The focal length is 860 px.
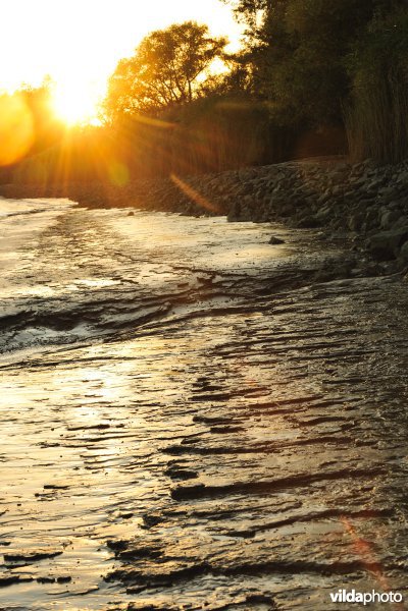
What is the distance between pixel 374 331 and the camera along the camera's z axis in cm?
641

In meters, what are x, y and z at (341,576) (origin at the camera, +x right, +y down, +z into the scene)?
(0.45, 0.89, 2.82)

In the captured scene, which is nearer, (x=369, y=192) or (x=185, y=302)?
(x=185, y=302)

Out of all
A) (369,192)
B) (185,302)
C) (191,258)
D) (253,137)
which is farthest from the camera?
(253,137)

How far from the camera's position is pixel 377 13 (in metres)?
23.0

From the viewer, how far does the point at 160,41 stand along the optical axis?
60406 mm

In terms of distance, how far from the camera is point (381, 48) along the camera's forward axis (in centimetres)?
2066

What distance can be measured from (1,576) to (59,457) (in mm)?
1188

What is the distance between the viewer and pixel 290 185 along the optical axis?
71.2ft

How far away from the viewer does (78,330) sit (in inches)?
329

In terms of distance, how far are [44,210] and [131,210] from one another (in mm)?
7320

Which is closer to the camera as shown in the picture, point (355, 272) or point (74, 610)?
point (74, 610)

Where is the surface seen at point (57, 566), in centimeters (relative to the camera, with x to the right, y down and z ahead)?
(-52, 94, 307)

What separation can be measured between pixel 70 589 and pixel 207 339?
13.3 ft

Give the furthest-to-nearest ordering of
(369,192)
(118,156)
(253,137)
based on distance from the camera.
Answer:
1. (118,156)
2. (253,137)
3. (369,192)

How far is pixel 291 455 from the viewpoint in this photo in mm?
3926

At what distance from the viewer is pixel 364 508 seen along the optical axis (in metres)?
3.29

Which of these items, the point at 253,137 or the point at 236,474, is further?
the point at 253,137

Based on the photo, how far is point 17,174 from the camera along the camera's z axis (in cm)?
7206

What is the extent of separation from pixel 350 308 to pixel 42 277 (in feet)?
17.1

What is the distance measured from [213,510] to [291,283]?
21.3ft

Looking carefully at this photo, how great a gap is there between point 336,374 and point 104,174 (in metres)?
51.8

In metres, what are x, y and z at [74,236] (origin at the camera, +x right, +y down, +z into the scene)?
(-2.74, -1.46, 18.22)
